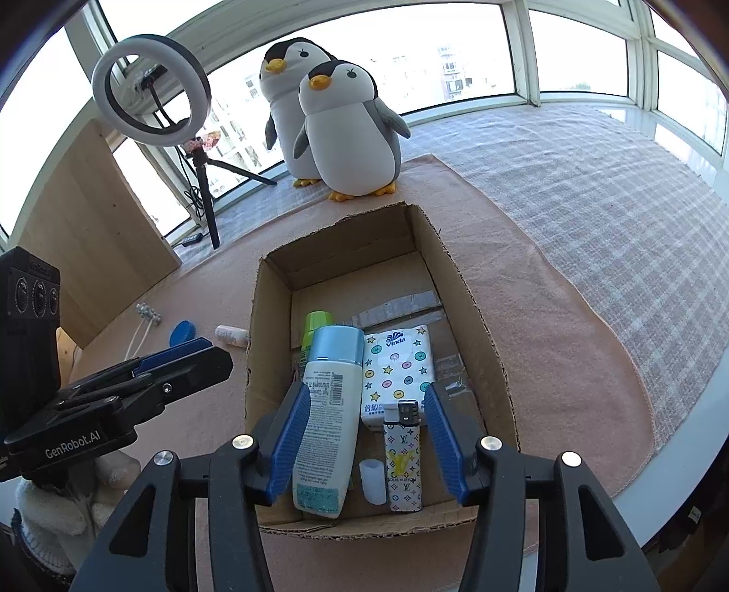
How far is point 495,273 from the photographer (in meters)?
0.259

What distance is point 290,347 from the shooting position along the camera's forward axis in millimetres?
279

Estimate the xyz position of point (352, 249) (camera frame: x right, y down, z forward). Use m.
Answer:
(-0.014, -0.071, 0.293)

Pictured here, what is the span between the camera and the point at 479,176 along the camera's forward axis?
14.14 inches

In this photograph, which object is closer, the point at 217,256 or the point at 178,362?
the point at 178,362

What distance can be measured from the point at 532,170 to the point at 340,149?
293mm

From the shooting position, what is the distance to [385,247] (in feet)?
0.965

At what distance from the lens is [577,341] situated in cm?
19.5

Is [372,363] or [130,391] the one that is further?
[372,363]

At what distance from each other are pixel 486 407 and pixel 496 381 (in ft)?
0.115

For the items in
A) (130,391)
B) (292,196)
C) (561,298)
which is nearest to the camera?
(130,391)

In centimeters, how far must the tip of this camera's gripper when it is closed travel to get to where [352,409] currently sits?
6.5

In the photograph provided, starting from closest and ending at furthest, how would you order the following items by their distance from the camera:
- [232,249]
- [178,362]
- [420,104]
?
[178,362] → [232,249] → [420,104]

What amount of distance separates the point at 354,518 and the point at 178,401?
0.270 metres

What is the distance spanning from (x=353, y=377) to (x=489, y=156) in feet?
1.389

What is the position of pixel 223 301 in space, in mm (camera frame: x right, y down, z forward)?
(-207, -22, 370)

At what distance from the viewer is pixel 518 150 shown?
37.8cm

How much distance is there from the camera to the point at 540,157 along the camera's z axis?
0.353 meters

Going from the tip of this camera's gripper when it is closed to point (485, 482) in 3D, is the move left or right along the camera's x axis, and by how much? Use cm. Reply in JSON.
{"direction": "right", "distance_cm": 3.0}

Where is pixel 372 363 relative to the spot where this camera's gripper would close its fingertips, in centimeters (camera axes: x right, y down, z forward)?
(0.4, -0.1, 8.1)

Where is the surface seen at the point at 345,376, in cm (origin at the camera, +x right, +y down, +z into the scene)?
(-1.5, 4.3, 19.6)

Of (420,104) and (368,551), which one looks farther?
(420,104)

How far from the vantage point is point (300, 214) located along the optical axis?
0.428m

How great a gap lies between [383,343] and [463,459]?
0.152 metres

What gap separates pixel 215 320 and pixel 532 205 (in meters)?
0.455

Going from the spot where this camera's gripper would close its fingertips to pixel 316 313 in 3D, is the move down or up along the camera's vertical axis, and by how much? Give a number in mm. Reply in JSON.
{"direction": "up", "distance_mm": 39}

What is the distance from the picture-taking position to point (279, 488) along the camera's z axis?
0.228ft
